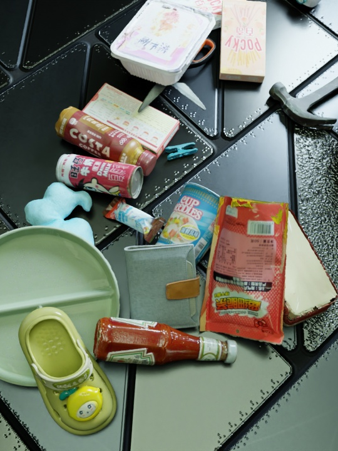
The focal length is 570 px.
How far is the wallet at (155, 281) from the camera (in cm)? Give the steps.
Edge pixels: (173, 244), (173, 328)
Physical size ~ 12.2 cm
Size in the image = 328 - 244 = 84 px
Depth = focal length * physical size / size in the image = 570 * 12.2 / 84 = 82.8 cm
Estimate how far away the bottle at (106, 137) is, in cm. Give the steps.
Edge pixels: (58, 117), (154, 167)
Physical size ~ 18.2 cm
Size in the image = sqrt((154 - 58)**2 + (167 - 117)**2) = 108 px
Depth = focal length * physical size / size in the image = 570 * 18.2 / 108 = 96.1 cm
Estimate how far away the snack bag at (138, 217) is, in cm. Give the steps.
Edge pixels: (109, 203), (158, 232)
Physical size ~ 9.2 cm
Size in the image = sqrt((158 - 109)**2 + (232 - 203)**2) = 57 px
Depth = focal length * physical size / size in the image = 570 * 9.2 / 57 = 92.0 cm
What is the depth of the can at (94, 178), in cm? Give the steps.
Edge pixels: (56, 167), (143, 183)
Physical size ~ 14.4 cm
Size in the image = sqrt((143 - 56)**2 + (183 - 167)**2) = 88 px
Depth = focal length * physical size / size in the image = 570 * 14.4 / 88 = 93.3 cm
